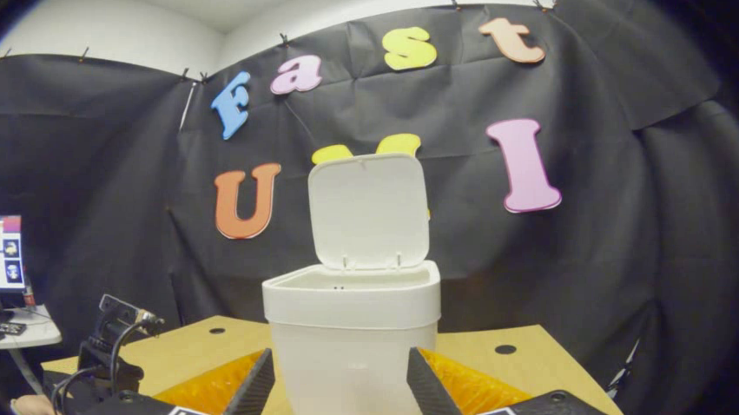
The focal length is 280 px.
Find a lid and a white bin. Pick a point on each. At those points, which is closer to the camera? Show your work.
Lid: pixel (370, 216), depth ≈ 44.2 cm
White bin: pixel (354, 307), depth ≈ 25.4 cm
Comparison: 25.4 < 44.2
Closer: white bin
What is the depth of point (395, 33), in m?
0.783
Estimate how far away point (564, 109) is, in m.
0.540
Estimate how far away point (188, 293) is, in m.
1.036
